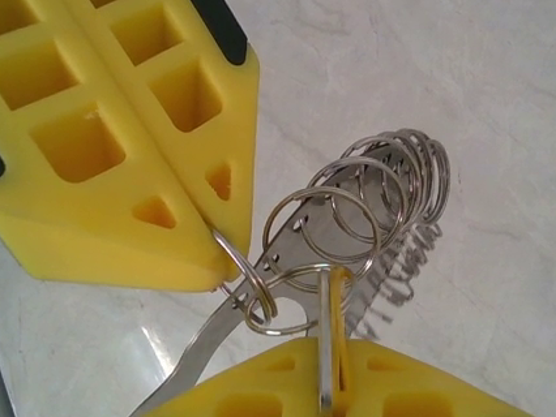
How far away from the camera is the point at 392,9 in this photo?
1.625 ft

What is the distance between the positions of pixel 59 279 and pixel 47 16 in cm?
4.2

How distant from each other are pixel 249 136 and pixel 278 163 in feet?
1.299

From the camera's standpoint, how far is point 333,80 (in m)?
0.494

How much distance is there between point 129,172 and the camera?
0.267 feet

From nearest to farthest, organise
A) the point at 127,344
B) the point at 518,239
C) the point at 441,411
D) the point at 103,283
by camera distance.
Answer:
the point at 441,411 → the point at 103,283 → the point at 518,239 → the point at 127,344

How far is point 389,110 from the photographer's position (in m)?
0.465

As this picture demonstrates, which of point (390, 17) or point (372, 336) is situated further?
point (390, 17)

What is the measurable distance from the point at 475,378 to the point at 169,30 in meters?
0.369

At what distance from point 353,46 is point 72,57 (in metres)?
0.452

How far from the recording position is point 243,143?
91 mm

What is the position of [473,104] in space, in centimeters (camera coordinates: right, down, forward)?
(17.4, -9.2, 43.9)

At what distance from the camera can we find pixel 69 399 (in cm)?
48.7

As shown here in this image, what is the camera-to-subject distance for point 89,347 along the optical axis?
49.6 cm

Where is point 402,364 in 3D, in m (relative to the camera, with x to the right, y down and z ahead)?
(0.019, 0.024, 0.080)

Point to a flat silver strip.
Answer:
(329,317)

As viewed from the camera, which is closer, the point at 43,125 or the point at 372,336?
the point at 43,125

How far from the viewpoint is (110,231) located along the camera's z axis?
7.9 cm
